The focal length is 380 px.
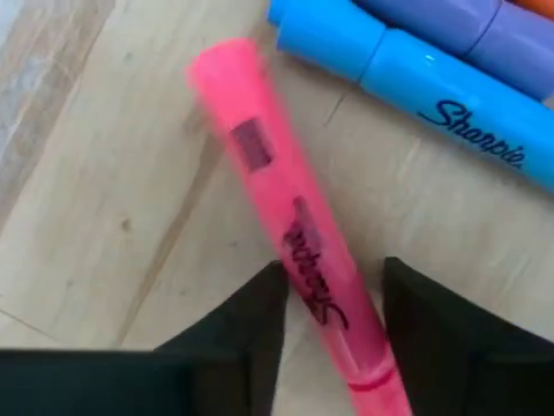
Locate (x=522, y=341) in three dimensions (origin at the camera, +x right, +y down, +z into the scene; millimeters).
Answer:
(41, 22, 59)

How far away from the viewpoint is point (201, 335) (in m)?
0.064

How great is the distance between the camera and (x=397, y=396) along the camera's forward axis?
9.9cm

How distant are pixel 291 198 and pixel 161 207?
4.4 centimetres

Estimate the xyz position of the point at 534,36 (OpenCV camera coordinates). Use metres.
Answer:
(0.062, -0.041, 0.085)

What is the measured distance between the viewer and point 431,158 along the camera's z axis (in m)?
0.106

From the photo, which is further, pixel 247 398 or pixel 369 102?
pixel 369 102

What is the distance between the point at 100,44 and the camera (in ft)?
0.348

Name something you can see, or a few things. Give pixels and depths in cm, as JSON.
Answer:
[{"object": "pink Sharpie highlighter", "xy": [299, 225], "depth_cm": 9.2}]

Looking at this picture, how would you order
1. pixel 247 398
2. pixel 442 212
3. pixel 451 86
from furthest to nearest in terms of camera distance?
pixel 442 212
pixel 451 86
pixel 247 398

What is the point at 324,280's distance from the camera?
0.094 metres

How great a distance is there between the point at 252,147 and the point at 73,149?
0.190 feet

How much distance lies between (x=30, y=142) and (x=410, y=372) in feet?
0.396

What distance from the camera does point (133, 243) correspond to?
0.116 metres

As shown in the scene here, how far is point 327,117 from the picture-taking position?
106mm

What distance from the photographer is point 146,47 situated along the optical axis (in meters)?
0.106

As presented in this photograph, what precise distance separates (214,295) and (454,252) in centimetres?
7.5

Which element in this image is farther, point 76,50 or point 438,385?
point 76,50
